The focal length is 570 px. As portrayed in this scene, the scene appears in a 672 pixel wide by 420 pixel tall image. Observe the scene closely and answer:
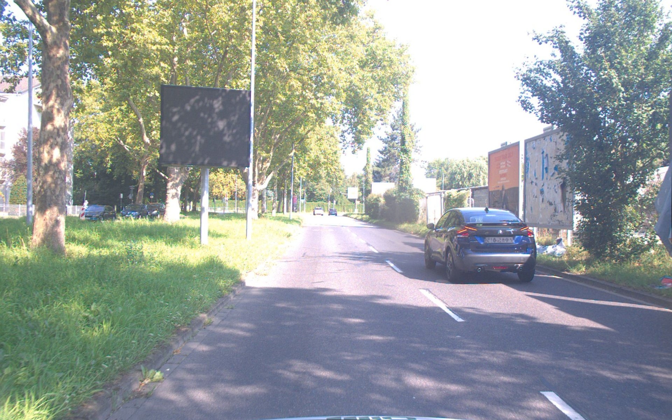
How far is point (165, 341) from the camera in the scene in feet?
19.2

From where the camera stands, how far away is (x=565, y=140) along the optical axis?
14.2 metres

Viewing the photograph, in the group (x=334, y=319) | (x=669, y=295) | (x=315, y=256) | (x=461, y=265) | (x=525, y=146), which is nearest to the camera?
(x=334, y=319)

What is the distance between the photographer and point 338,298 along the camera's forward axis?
30.8 feet

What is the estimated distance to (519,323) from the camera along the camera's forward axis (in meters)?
7.22

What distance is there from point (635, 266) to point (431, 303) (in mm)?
5108

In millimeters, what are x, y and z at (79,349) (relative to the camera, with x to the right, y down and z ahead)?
(-2141, 1117, 4624)

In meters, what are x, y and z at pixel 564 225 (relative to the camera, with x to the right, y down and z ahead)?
(6.27, 0.51, 15.90)

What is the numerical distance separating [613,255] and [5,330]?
1220 centimetres

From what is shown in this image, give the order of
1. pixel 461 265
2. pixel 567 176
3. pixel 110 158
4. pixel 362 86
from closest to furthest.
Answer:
pixel 461 265 < pixel 567 176 < pixel 362 86 < pixel 110 158

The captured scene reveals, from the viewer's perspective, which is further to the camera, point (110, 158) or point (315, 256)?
point (110, 158)

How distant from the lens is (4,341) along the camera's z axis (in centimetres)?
444

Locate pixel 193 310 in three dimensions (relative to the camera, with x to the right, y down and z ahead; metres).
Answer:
(-1.82, 1.22, 6.95)

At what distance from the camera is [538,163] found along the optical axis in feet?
58.9

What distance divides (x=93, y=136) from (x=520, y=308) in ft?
195

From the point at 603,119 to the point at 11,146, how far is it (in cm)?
6407

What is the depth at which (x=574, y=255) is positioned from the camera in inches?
562

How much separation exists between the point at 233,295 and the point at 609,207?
8619 mm

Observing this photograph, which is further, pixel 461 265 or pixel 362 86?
pixel 362 86

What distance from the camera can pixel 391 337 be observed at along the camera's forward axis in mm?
6491

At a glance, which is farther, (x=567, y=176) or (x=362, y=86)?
(x=362, y=86)

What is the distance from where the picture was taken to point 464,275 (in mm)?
11212

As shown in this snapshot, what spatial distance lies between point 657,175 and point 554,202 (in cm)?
527
